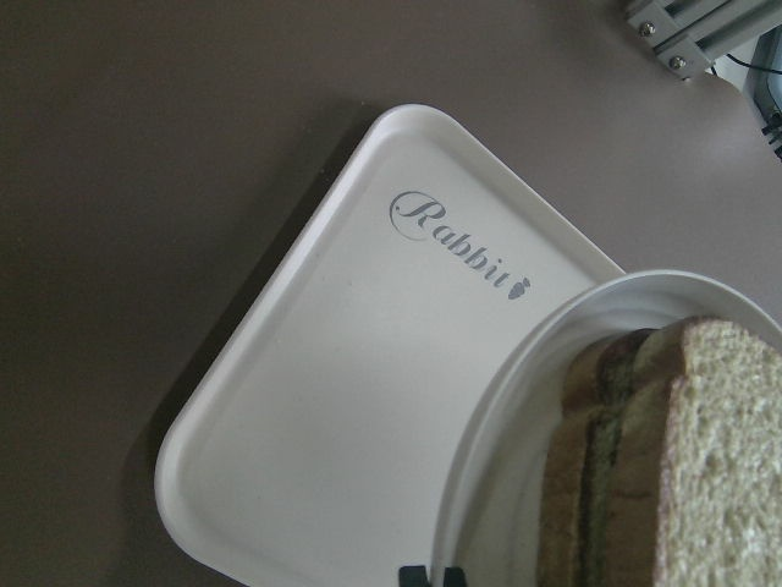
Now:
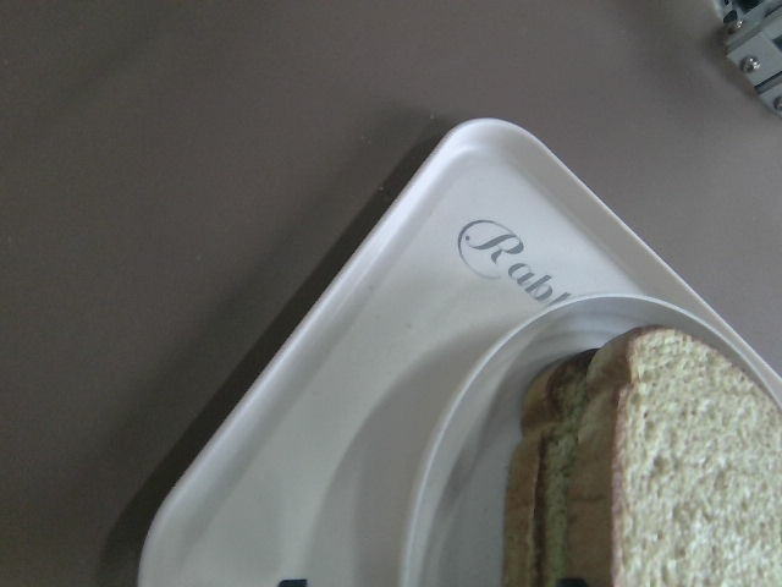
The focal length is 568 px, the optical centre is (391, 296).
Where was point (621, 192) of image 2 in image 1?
[530, 156]
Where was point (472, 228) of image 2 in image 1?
[401, 198]
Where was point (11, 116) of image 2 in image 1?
[4, 135]
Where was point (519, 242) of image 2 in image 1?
[442, 208]
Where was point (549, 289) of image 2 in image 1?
[468, 246]
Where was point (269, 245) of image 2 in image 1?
[231, 227]
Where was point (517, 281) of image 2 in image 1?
[440, 241]
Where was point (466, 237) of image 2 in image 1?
[396, 207]
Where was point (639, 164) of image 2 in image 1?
[546, 130]
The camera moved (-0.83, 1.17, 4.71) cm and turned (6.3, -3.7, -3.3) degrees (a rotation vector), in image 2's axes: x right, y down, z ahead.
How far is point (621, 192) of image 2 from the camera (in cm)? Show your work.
Same point in image 1: (530, 156)
Lens distortion: small
Corrected for the turn = (530, 156) rotated by (-6.3, 3.7, 3.3) degrees = (572, 228)
Shift in x = 572 - 621 = -49 px
Pixels from centre = 572 - 391 = 181 px
Depth = (focal length * move right - pixels from centre * move ahead) / shift = (568 * (-0.83) - 181 * 4.71) / (-49) = (-471.44 - 852.51) / (-49) = -1323.95 / (-49) = 27.0 cm
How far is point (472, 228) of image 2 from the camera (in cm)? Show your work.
Same point in image 1: (401, 198)
Lens distortion: small
Corrected for the turn = (401, 198) rotated by (-6.3, 3.7, 3.3) degrees = (441, 263)
Shift in y = 263 - 228 = 35 px
Pixels from centre = 263 - 296 = -33 px
Depth = (focal length * move down - pixels from centre * move ahead) / shift = (568 * 1.17 - (-33) * 4.71) / 35 = (664.56 - (-155.43)) / 35 = 819.99 / 35 = 23.4 cm
